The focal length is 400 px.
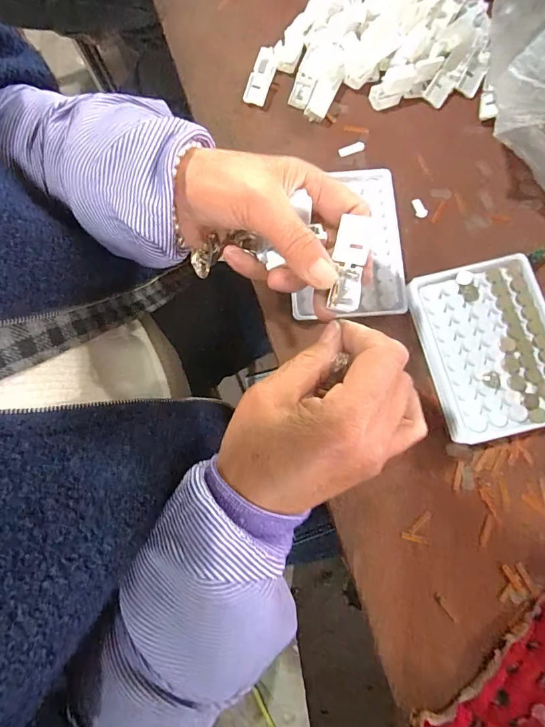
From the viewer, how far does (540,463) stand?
1.102 feet

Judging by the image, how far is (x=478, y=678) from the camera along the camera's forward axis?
0.311 m

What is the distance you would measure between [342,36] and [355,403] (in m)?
0.358

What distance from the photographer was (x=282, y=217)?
0.220m

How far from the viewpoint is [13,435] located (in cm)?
20.5

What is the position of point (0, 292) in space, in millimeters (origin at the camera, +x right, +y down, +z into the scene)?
(-148, -39, 203)

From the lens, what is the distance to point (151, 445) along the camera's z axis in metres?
0.260

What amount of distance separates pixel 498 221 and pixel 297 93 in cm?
21.5

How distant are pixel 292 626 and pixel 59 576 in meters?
0.154

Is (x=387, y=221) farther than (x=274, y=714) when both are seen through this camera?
No

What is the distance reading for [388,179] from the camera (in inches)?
13.81

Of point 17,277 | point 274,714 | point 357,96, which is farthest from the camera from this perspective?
point 274,714

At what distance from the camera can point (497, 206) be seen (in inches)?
14.19

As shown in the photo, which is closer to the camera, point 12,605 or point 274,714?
point 12,605

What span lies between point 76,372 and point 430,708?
0.340 meters

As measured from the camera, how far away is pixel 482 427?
0.319m

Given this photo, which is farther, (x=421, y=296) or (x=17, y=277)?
(x=421, y=296)

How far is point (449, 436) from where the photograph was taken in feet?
1.092

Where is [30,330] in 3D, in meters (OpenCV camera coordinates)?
(-0.145, -0.021, 0.227)

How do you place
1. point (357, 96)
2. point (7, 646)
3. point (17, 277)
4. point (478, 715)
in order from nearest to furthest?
point (7, 646) < point (17, 277) < point (478, 715) < point (357, 96)

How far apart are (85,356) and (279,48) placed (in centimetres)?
33.2

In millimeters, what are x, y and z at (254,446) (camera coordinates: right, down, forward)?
(-11, 41, 210)

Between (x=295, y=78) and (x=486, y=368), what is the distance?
307 mm
